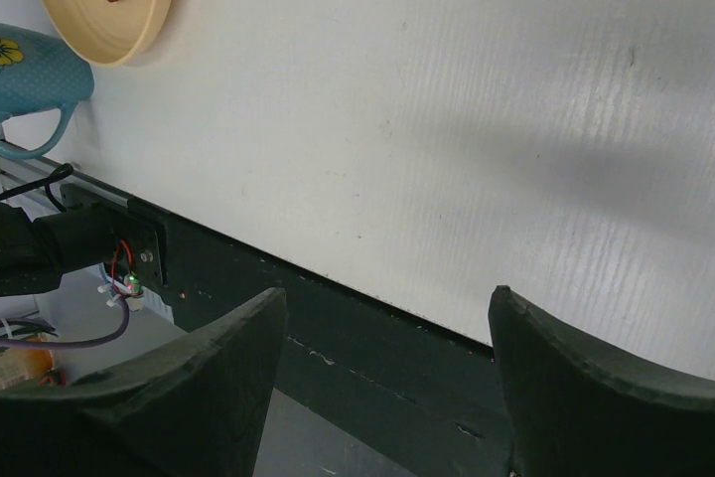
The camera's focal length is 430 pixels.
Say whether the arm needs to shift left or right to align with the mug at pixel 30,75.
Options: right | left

left

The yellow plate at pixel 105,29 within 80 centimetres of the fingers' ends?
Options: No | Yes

Yes

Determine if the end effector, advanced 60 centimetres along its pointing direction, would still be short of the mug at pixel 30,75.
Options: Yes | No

No

